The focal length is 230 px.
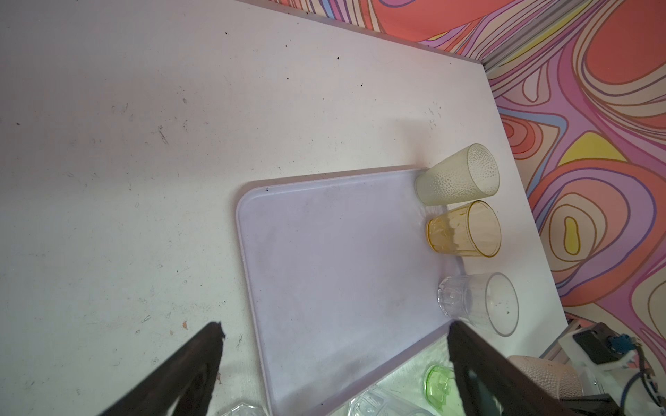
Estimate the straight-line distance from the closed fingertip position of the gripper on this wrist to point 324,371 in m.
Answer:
0.248

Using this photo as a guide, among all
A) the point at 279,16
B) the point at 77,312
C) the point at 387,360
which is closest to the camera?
the point at 77,312

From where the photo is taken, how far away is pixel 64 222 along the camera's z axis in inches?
8.58

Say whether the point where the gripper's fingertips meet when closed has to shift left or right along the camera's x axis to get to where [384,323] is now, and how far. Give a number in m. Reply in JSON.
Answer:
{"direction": "right", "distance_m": 0.076}

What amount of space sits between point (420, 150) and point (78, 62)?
50.3 centimetres

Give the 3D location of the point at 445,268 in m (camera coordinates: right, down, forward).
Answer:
(0.206, 0.112, 0.432)

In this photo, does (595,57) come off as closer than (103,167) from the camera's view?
No

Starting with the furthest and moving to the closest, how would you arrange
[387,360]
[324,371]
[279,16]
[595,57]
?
[595,57], [279,16], [387,360], [324,371]

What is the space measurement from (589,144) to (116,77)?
916 millimetres

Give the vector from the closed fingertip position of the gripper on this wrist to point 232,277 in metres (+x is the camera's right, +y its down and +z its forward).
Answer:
(-0.119, 0.029, 0.177)

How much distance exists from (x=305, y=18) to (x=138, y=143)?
332mm

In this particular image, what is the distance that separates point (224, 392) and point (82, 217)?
21.7 cm

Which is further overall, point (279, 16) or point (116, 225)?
point (279, 16)

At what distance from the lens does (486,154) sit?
0.371 meters

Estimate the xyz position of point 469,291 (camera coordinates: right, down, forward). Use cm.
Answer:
(20.8, 12.5, 35.8)

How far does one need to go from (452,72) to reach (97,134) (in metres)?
0.696

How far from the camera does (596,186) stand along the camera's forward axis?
563 millimetres

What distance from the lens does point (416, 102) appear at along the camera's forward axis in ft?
1.640

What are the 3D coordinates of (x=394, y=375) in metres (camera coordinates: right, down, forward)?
(0.088, 0.234, 0.341)

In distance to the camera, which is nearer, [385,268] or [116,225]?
[116,225]

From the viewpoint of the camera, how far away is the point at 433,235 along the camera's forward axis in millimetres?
413

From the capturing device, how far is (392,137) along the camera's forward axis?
44.4 centimetres

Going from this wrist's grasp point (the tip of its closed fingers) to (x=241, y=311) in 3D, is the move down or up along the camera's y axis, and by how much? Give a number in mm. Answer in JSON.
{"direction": "down", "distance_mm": 65}

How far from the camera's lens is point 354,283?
339 mm

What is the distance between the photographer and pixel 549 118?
621mm

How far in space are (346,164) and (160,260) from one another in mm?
271

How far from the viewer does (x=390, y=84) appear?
474mm
